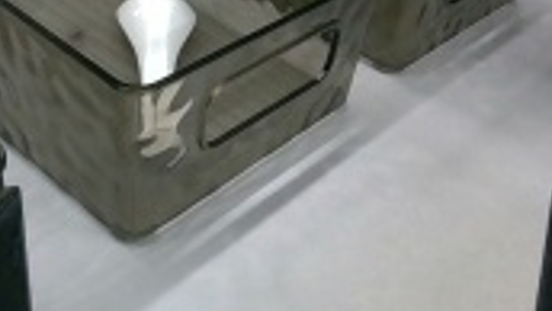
What's the z-distance of the spot at pixel (499, 190) from the camera?
A: 869 mm B: 534 mm C: 328 mm D: 202 mm
C
From the camera, how far is the spot at pixel (210, 40)?
A: 263 mm B: 383 mm C: 558 mm
B
Between the spot at pixel (312, 17) and the spot at pixel (136, 36), which is at greater depth?
A: the spot at pixel (312, 17) B: the spot at pixel (136, 36)
B
